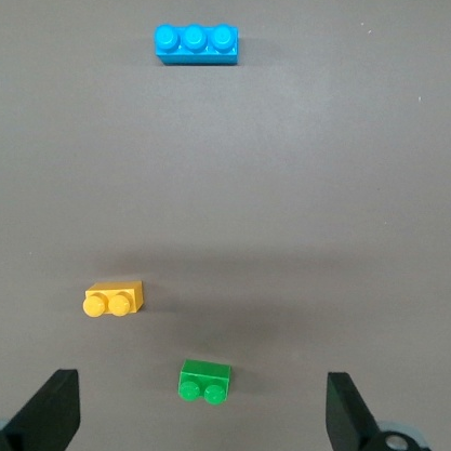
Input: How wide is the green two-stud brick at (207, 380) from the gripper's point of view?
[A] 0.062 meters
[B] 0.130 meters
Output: [A]
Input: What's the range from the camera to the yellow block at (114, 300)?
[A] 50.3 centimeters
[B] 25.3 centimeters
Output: [A]
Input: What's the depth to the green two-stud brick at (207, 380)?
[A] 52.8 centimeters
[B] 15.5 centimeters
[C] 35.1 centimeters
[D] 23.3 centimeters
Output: [A]
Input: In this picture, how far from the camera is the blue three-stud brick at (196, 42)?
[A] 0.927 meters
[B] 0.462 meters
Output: [B]
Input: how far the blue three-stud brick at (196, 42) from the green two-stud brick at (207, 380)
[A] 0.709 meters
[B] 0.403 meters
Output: [B]
